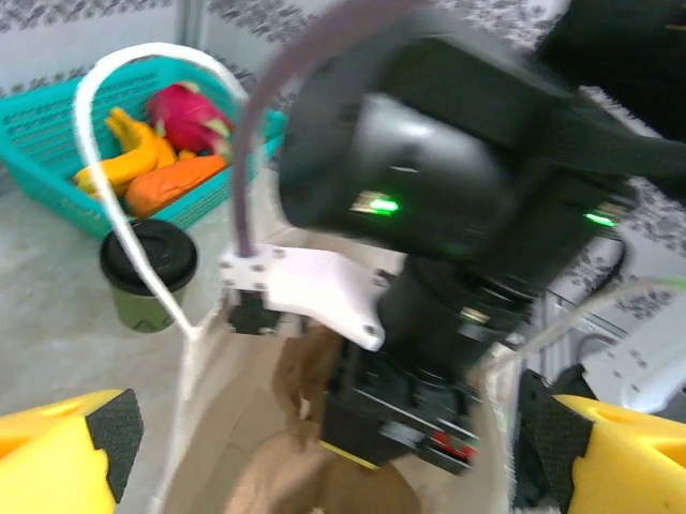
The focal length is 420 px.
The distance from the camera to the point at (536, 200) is 13.8 cm.
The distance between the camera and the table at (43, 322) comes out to 43.6 cm.
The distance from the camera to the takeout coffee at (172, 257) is 39.3 cm.
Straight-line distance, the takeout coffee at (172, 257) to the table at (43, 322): 17.3 cm.
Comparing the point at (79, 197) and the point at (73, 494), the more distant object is the point at (79, 197).
